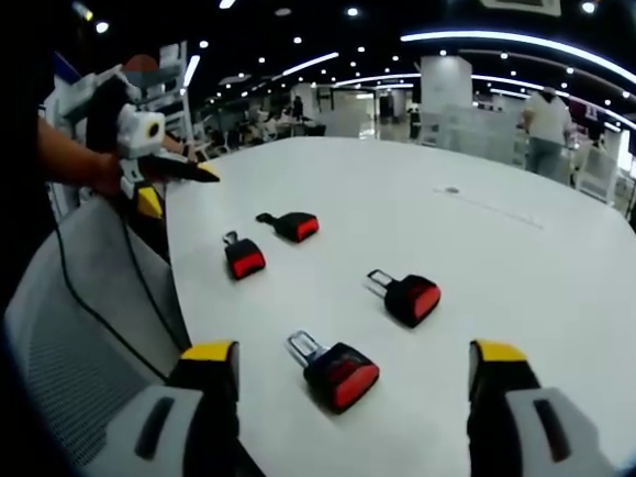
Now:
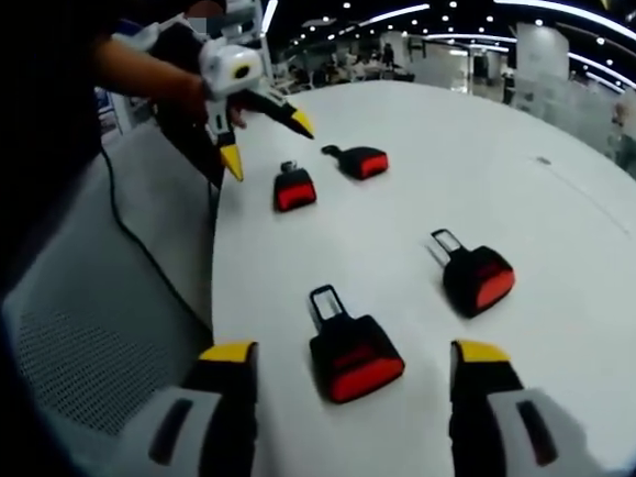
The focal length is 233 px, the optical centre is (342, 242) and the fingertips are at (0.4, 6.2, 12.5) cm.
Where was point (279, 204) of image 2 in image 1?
[235, 273]
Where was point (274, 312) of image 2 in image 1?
[261, 360]
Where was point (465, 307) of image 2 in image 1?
[407, 320]
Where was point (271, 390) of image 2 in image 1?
[284, 416]
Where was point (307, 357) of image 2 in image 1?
[303, 386]
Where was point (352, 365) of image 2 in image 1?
[343, 377]
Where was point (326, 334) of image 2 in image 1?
[314, 363]
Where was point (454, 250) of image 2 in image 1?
[388, 283]
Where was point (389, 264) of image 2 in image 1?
[340, 304]
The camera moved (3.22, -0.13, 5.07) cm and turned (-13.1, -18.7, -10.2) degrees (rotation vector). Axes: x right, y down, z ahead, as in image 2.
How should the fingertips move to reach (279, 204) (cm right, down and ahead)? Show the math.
Same point in image 1: (235, 273)
Lens distortion: too large to triangulate
Estimated depth ≈ 27.6 cm
Right of the camera ≈ -7.7 cm
Down from the camera ≈ -4.6 cm
Offset = (right, down, depth) − fingertips = (-7.7, -4.6, 27.6) − (0.4, 6.2, 12.5) = (-8.1, -10.8, 15.1) cm
Would the fingertips close on that exact spot? no
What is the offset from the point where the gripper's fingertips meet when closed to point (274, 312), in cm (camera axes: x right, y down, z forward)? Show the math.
Same point in image 1: (261, 360)
Lens distortion: too large to triangulate
Estimated depth ≈ 17.9 cm
Right of the camera ≈ -5.6 cm
Down from the camera ≈ 5.8 cm
Offset = (right, down, depth) − fingertips = (-5.6, 5.8, 17.9) − (0.4, 6.2, 12.5) = (-6.0, -0.4, 5.4) cm
Would the fingertips close on that exact spot? no
